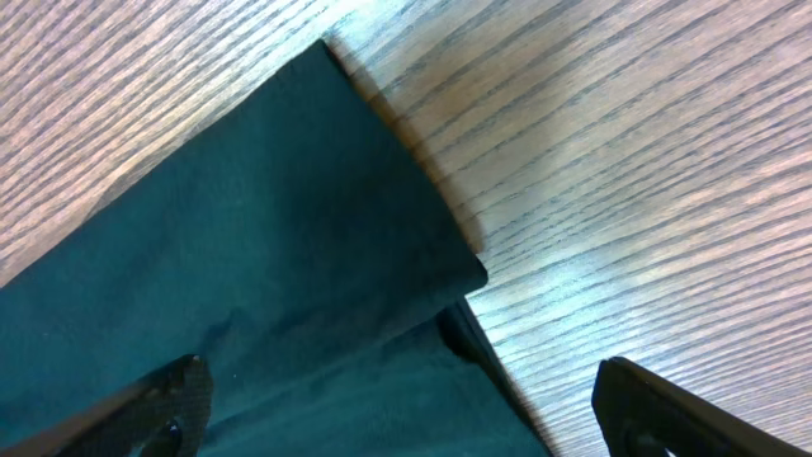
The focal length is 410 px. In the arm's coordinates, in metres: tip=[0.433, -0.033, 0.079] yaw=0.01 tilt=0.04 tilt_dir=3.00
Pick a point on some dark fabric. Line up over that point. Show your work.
Dark fabric: at (277, 260)
Spot straight below the gripper: (410, 230)
Gap right in the picture ≈ -0.057 m
Gap up in the picture ≈ -0.015 m
Picture right, in the arm's axes = (cos(yaw), sin(yaw)) = (cos(0.01), sin(0.01)) = (1.000, 0.010)
Picture up, in the arm's axes = (-sin(yaw), cos(yaw)) = (-0.010, 1.000)
Move = gap right × picture right + gap up × picture up = -0.057 × (1.000, 0.010) + (-0.015) × (-0.010, 1.000) = (-0.057, -0.016) m
New position = tip + move = (0.433, -0.033) + (-0.057, -0.016) = (0.376, -0.049) m
Length of the move = √((-0.057)² + (-0.016)²) = 0.059 m
Already lined up (within 0.02 m)? 0.059 ≥ 0.02, so no
